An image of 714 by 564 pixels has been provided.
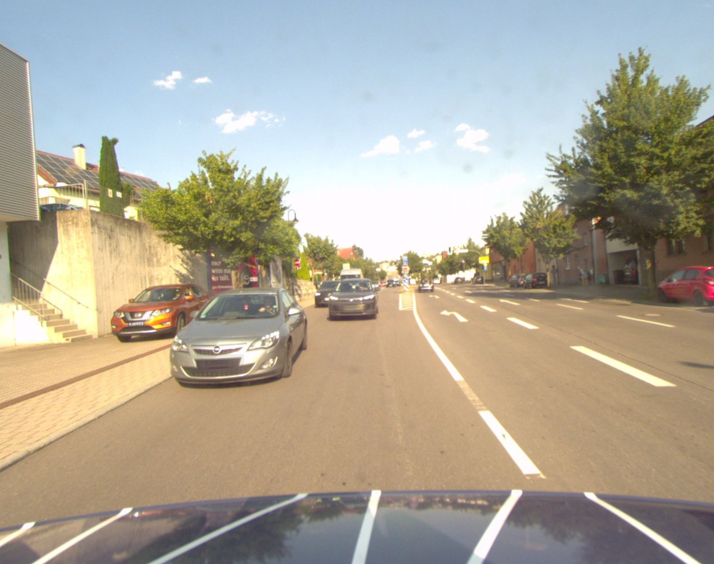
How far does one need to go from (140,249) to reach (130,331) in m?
6.88

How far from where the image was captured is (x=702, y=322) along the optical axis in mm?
11505

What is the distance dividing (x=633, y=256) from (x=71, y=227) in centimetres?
3385

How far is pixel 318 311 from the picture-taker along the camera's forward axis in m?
22.8

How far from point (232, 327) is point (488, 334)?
711 centimetres

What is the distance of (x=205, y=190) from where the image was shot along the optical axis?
16709mm

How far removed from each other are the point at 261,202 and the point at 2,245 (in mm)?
8085

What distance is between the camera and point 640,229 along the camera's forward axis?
18.4 metres

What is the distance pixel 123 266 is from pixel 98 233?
168cm

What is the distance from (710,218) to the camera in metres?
18.2

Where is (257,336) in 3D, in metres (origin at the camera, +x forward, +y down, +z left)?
(6.46, 0.84, 1.49)

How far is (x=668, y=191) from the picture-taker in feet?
51.3

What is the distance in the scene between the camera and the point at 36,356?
11.7m

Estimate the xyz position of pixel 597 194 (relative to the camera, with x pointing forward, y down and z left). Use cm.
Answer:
(1889, -408, -1135)

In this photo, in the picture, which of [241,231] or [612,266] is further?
[612,266]

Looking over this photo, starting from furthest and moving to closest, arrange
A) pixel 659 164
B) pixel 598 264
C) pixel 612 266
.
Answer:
pixel 598 264 > pixel 612 266 > pixel 659 164

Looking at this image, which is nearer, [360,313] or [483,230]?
[360,313]

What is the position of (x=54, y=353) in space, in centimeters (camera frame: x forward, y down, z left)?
(1228, 204, 856)

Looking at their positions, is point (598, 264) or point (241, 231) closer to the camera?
point (241, 231)

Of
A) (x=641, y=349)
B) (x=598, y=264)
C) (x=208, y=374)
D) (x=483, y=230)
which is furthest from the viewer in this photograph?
(x=483, y=230)

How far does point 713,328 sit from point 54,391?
14568mm

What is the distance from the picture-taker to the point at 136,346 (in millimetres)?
12456

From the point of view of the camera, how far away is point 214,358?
5921mm
